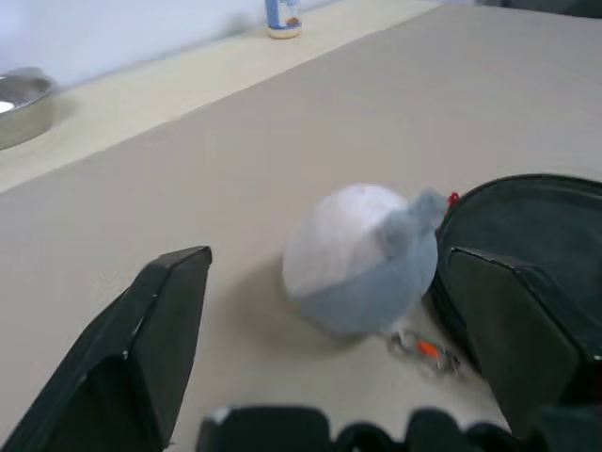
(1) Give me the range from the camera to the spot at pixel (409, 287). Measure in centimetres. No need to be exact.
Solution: 16
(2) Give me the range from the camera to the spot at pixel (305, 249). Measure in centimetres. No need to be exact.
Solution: 18
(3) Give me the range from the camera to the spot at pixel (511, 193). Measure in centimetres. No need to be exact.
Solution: 27
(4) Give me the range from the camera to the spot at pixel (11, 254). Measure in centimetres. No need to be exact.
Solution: 27
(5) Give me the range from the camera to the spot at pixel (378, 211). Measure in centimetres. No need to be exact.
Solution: 16
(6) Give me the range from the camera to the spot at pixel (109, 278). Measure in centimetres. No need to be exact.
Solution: 25
